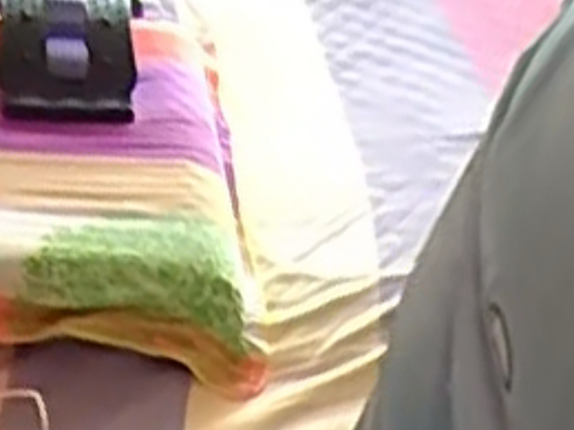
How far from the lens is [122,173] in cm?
159.5

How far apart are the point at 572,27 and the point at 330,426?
115.8 cm

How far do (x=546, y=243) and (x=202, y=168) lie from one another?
1.42 meters

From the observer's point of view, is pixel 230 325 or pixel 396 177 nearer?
pixel 230 325

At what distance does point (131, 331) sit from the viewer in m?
1.45

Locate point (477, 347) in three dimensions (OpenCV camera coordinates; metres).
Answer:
(0.030, 0.021, 0.237)

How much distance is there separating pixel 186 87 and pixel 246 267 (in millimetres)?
380

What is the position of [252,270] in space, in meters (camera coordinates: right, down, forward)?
(-0.036, 0.058, 1.547)

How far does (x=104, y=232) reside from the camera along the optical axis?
4.861 ft

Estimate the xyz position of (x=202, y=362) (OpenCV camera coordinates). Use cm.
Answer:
(-8.4, 14.8, 145.8)

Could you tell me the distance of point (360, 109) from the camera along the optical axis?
6.236ft

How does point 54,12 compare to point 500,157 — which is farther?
point 54,12

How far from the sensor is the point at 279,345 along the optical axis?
4.835 ft

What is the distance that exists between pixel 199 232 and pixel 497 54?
723 millimetres

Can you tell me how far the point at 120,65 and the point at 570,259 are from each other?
5.082 ft

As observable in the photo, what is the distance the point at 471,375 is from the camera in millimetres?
237

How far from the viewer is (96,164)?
1.61 metres

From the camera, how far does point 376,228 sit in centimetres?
164.5

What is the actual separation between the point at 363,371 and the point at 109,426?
26.2 cm

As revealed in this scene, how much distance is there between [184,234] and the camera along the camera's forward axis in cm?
148.3

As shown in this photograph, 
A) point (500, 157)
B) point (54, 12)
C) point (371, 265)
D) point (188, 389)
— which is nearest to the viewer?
point (500, 157)

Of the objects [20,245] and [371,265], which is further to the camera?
[371,265]

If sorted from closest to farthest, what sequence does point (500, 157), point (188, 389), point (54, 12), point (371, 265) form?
point (500, 157), point (188, 389), point (371, 265), point (54, 12)
